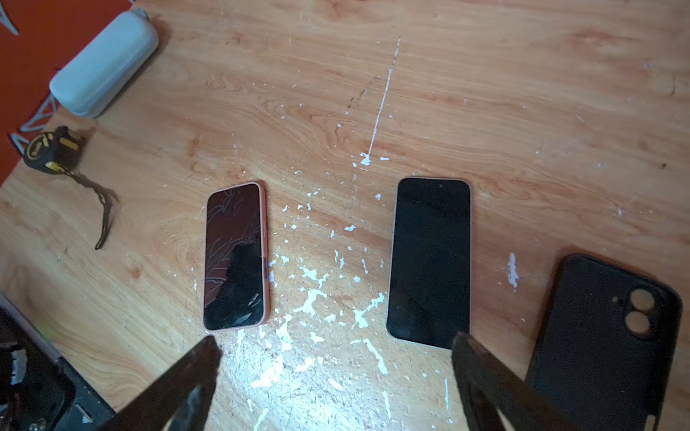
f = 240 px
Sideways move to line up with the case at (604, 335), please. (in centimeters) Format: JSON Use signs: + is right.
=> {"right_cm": 20.9}
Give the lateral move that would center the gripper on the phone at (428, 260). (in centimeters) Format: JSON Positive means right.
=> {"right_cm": 8.4}
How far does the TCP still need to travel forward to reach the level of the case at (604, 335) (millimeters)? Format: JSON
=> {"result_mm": 68}
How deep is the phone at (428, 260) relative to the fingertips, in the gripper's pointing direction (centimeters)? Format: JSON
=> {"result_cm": 12.2}
